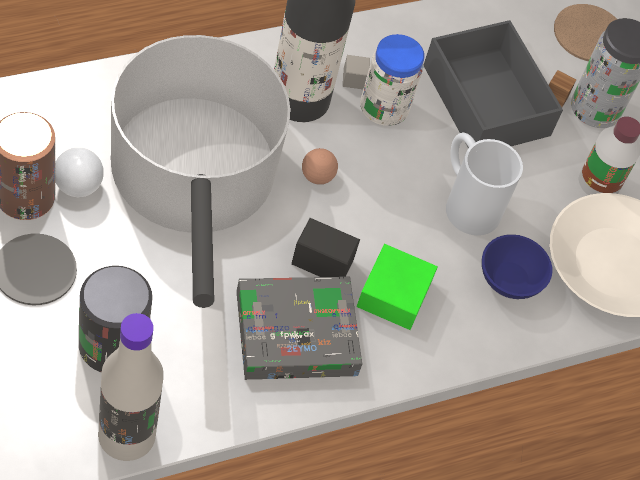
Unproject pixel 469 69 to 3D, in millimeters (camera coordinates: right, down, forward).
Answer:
(190, -217, 1910)

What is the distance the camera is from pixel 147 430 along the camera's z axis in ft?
4.966

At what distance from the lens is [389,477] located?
2414 millimetres

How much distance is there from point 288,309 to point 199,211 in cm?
15.4

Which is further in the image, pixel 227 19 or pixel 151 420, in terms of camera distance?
pixel 227 19

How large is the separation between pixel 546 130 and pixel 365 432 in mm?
771

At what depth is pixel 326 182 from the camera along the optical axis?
5.793 ft

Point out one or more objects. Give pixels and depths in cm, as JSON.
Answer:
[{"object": "bottle", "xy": [130, 392], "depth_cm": 143.6}]

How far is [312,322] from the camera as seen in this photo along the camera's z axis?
1.645 metres

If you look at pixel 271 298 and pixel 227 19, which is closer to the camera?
pixel 271 298

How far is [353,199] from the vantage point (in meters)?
1.779

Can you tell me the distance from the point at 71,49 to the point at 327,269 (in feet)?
4.094

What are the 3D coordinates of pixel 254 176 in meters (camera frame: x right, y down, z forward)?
(-0.072, -0.070, 1.662)

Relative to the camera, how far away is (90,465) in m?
1.550

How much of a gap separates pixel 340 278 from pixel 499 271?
0.651 ft

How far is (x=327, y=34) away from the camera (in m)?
1.694

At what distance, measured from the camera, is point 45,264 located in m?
1.665

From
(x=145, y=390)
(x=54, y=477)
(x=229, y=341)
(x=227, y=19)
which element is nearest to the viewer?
(x=145, y=390)
